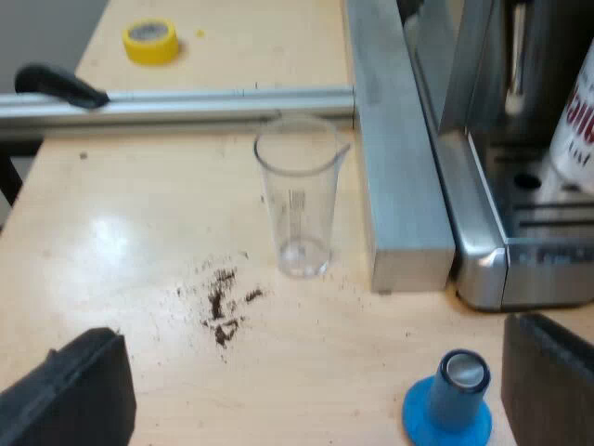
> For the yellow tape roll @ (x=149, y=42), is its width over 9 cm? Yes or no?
no
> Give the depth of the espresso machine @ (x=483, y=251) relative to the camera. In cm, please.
The depth is 35.4 cm.
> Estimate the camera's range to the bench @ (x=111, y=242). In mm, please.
434 mm or so.
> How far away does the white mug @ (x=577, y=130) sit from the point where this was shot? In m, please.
The depth is 0.364 m.
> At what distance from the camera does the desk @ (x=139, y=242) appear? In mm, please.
Roughly 433 mm.
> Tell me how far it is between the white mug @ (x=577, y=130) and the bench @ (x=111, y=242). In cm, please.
Roughly 33.8 cm.
